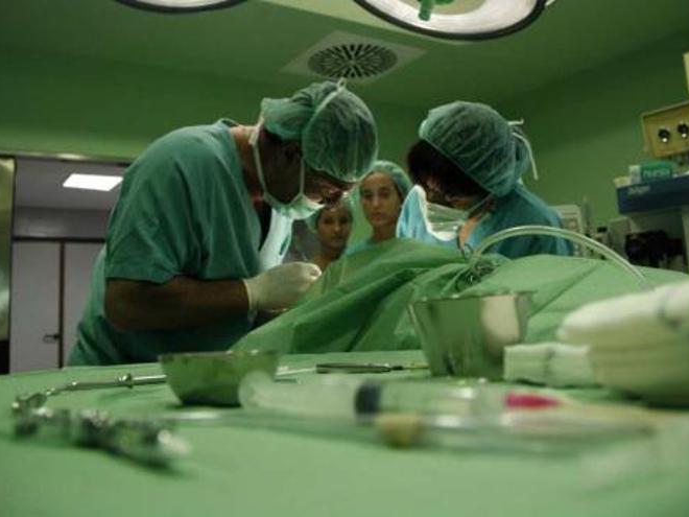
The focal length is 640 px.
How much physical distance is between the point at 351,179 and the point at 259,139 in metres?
0.24

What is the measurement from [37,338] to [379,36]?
444 cm

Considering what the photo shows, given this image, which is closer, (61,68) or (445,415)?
(445,415)

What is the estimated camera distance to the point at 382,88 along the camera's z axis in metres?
3.59

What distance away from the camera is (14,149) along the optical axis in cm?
286

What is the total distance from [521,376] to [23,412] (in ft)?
1.29

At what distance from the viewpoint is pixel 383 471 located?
0.27 m

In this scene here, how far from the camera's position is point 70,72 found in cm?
304

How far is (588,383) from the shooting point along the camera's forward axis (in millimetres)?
480

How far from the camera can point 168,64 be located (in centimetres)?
321

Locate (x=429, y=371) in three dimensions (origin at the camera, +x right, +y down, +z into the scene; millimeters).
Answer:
(90, 120, 673)

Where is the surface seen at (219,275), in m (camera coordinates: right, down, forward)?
(-0.27, 0.04, 1.42)

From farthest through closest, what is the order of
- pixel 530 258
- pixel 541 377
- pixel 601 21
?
pixel 601 21
pixel 530 258
pixel 541 377

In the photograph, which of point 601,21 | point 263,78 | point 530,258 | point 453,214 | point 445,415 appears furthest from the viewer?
point 263,78

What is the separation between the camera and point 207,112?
3.33m

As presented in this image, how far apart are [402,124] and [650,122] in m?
1.75

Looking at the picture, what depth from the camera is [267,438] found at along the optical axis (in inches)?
14.3

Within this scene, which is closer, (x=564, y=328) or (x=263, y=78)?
(x=564, y=328)

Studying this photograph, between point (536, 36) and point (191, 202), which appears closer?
point (191, 202)

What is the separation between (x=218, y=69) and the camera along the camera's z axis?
3.29 meters

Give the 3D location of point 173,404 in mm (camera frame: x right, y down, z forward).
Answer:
(-150, 129, 569)

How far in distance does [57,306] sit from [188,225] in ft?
16.9

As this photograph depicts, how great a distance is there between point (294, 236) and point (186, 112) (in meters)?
0.84
